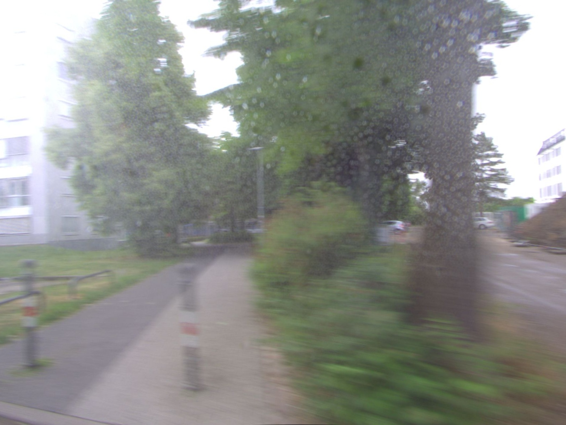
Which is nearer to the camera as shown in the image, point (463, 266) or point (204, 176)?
point (463, 266)

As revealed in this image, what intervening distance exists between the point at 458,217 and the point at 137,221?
52.4 feet

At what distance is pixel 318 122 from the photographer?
3.30 m

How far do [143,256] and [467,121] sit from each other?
59.8 ft

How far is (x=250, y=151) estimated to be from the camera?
700 inches

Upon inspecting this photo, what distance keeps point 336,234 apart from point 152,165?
538 inches

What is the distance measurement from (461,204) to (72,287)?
340 inches

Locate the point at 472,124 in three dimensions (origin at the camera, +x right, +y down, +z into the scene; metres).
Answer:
(1.45, -0.64, 2.61)

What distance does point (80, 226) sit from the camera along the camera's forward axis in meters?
30.4

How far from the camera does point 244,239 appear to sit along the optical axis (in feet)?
107

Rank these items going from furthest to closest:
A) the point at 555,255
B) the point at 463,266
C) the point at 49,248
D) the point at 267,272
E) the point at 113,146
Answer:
the point at 49,248 > the point at 113,146 > the point at 555,255 > the point at 267,272 > the point at 463,266

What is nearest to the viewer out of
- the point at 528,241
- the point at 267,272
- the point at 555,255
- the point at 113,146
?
the point at 267,272

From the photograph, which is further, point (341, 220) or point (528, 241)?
point (528, 241)

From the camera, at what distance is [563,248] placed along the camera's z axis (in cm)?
1349

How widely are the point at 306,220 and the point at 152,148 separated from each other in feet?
41.5

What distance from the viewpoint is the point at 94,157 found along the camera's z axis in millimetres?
15840

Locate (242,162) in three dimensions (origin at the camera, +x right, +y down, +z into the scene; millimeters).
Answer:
(-2004, -2382, 17365)

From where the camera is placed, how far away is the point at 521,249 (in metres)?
14.6

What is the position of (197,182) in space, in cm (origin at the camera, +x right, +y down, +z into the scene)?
(-426, -142, 1766)

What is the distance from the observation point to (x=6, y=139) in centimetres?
2902

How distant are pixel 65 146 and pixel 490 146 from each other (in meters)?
18.2

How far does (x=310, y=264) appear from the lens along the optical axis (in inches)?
187
